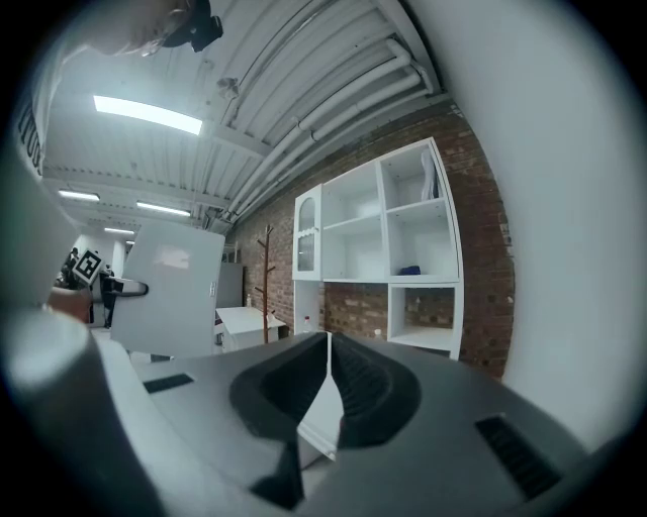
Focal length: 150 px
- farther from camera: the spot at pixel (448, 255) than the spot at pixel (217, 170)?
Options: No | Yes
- No
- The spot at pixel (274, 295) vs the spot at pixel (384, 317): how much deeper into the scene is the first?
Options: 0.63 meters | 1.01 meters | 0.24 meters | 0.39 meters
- 1.01 meters
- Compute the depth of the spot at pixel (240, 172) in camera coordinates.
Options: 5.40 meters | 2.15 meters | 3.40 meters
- 2.15 meters
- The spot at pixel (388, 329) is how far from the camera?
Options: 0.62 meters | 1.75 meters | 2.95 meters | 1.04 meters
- 0.62 meters
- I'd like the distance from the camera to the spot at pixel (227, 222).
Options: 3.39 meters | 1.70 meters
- 3.39 meters
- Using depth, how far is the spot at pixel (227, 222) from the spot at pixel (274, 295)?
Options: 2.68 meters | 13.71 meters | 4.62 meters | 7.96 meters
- 2.68 meters
